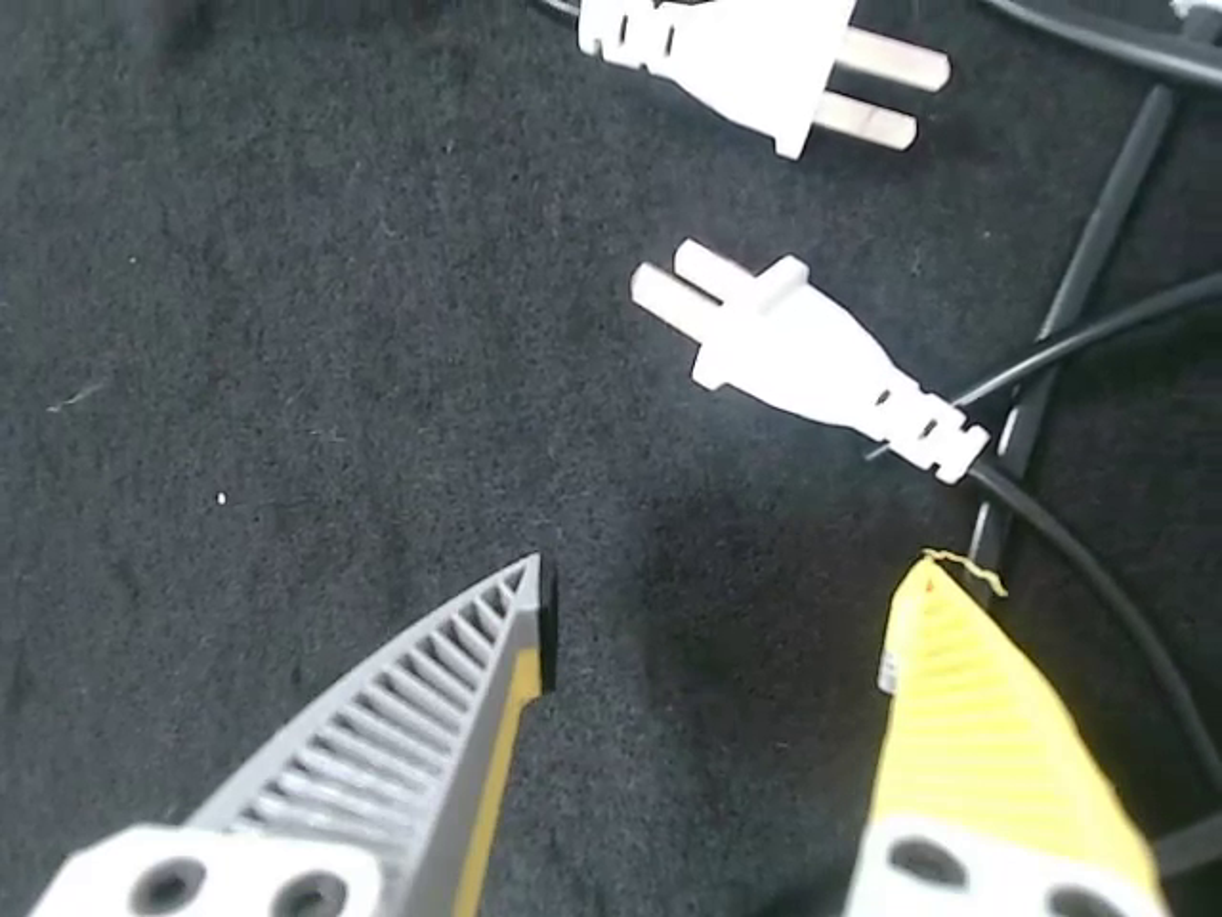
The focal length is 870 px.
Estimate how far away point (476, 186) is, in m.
0.162
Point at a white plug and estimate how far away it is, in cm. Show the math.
Pixel: (774, 339)
Edge pixels: (789, 412), (833, 300)
Size in the image = √((833 - 789)² + (412 - 300)²) = 120 px
Real size ≈ 1.7 cm
Depth = focal length × real size / size in the image = 870 × 1.7 / 120 = 12.3 cm
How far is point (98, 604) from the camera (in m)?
0.182
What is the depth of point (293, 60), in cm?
17.9
